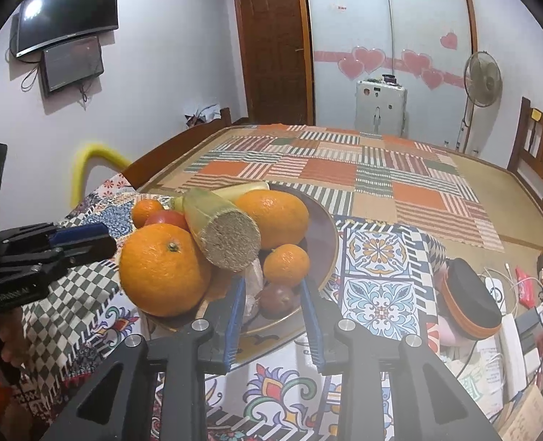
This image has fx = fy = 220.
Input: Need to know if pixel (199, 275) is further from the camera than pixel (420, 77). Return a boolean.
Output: False
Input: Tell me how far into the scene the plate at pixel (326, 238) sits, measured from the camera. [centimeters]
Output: Approx. 18.7 centimeters
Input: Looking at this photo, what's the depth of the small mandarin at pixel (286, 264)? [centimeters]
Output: Approx. 14.8 centimeters
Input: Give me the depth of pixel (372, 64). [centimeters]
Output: Approx. 140.8 centimeters
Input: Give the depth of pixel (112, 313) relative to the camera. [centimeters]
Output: Approx. 16.0 centimeters
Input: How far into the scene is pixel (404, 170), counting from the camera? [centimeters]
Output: Approx. 72.5 centimeters
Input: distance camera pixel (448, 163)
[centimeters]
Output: Approx. 78.9 centimeters
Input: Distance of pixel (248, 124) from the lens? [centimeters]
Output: Approx. 273.4 centimeters
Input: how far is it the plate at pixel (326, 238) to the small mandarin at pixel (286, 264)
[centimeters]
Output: Approx. 5.6 centimeters
